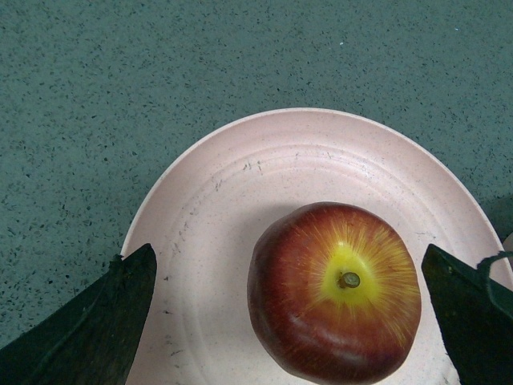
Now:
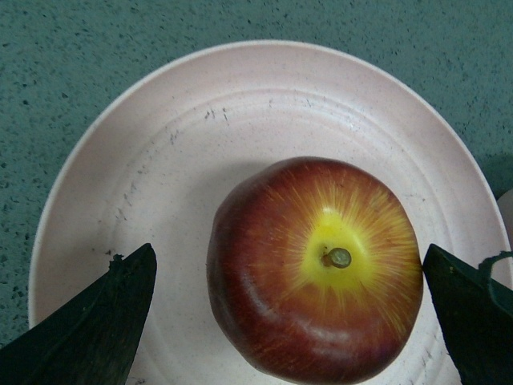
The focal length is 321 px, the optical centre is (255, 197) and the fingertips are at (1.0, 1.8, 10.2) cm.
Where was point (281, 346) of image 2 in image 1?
[307, 347]
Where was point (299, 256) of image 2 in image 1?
[319, 278]
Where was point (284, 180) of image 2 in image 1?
[307, 221]
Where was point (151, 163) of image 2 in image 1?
[201, 206]
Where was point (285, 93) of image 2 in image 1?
[309, 147]
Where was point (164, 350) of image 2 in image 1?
[209, 363]
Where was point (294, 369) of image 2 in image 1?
[317, 366]
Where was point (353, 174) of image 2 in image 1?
[361, 216]
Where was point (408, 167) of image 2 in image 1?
[418, 208]
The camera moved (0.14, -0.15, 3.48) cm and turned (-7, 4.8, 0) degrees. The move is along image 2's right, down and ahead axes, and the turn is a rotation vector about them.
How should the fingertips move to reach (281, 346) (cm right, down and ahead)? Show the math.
Same point in image 1: (307, 347)
Lens distortion: small
Corrected for the turn = (307, 347) rotated by (7, -4.8, 0) degrees = (278, 300)
Shift in y = 300 − 346 = -46 px
Pixels from centre = 300 − 197 = 103 px
Depth = (focal length × move down − pixels from centre × move ahead) ÷ shift = (321 × (-0.15) − 103 × 3.48) ÷ (-46) = (-48.15 − 358.44) ÷ (-46) = -406.59 ÷ (-46) = 8.8 cm
Right of the camera = (x − centre x) × depth ÷ focal length = (281 − 255) × 8.8 ÷ 321 = 0.7 cm
Down from the camera = (y − centre y) × depth ÷ focal length = (346 − 197) × 8.8 ÷ 321 = 4.1 cm
From the fingertips = (right, down, depth) − fingertips = (0.7, 4.1, 8.8) − (1.0, 1.8, 10.2) = (-0.3, 2.3, -1.4) cm
Would the fingertips close on that exact spot? maybe
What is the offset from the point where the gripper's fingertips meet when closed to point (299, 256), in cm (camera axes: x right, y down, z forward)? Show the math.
Same point in image 1: (319, 278)
Lens distortion: small
Corrected for the turn = (319, 278) rotated by (7, -4.8, 0) degrees = (290, 237)
Shift in y = 237 − 256 = -19 px
Pixels from centre = 237 − 197 = 40 px
Depth = (focal length × move down − pixels from centre × move ahead) ÷ shift = (321 × (-0.15) − 40 × 3.48) ÷ (-19) = (-48.15 − 139.2) ÷ (-19) = -187.35 ÷ (-19) = 9.9 cm
Right of the camera = (x − centre x) × depth ÷ focal length = (299 − 255) × 9.9 ÷ 321 = 1.4 cm
Down from the camera = (y − centre y) × depth ÷ focal length = (256 − 197) × 9.9 ÷ 321 = 1.8 cm
From the fingertips = (right, down, depth) − fingertips = (1.4, 1.8, 9.9) − (1.0, 1.8, 10.2) = (0.4, 0.0, -0.3) cm
Would the fingertips close on that exact spot? yes
